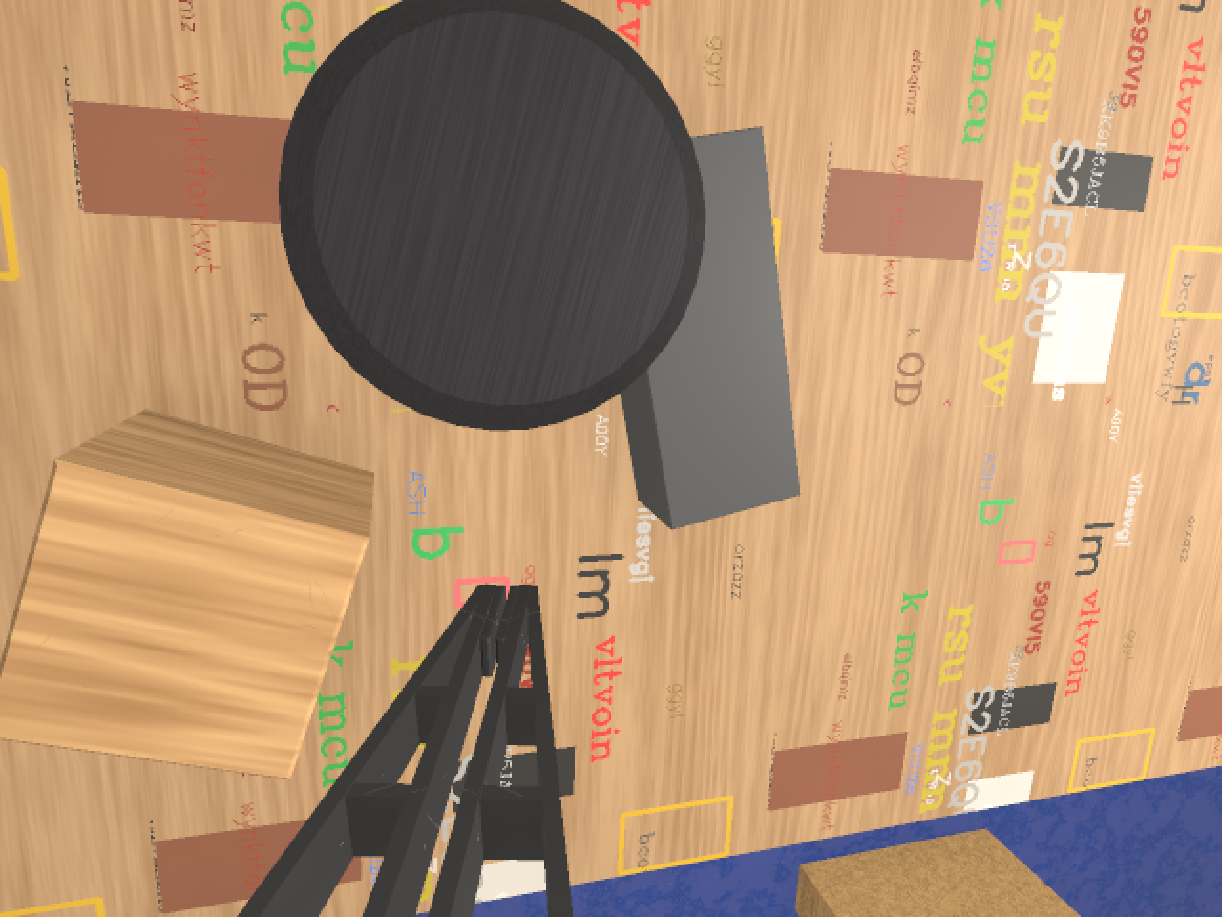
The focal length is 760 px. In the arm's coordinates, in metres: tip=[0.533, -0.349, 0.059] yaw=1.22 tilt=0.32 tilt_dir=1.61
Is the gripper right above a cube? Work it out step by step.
Cube: at (182, 597)
Where the gripper would land: (456, 459)
Error right in the image: about -0.062 m
Error up in the image: about -0.012 m
Image right, in the arm's axes = (cos(yaw), sin(yaw)) = (cos(1.22), sin(1.22)) = (0.344, 0.939)
Image up, in the arm's axes = (-sin(yaw), cos(yaw)) = (-0.939, 0.344)
Move = error right * image right + error up * image up = -0.062 * (0.344, 0.939) + (-0.012) * (-0.939, 0.344) = (-0.010, -0.062) m
Goal = tip + move = (0.533, -0.349) + (-0.010, -0.062) = (0.523, -0.411) m
Distance to move = sqrt((-0.010)^2 + (-0.062)^2) = 0.063 m
Lined up (within 0.02 m)? 0.063 >= 0.02, so no
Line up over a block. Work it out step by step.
Block: at (720, 362)
Where the gripper would land: (456, 459)
Error right in the image: about 0.071 m
Error up in the image: about 0.032 m
Image right, in the arm's axes = (cos(yaw), sin(yaw)) = (cos(1.22), sin(1.22)) = (0.344, 0.939)
Image up, in the arm's axes = (-sin(yaw), cos(yaw)) = (-0.939, 0.344)
Move = error right * image right + error up * image up = 0.071 * (0.344, 0.939) + 0.032 * (-0.939, 0.344) = (-0.006, 0.078) m
Goal = tip + move = (0.533, -0.349) + (-0.006, 0.078) = (0.527, -0.271) m
Distance to move = sqrt((-0.006)^2 + 0.078^2) = 0.078 m
Already lined up (within 0.02 m)? 0.078 >= 0.02, so no
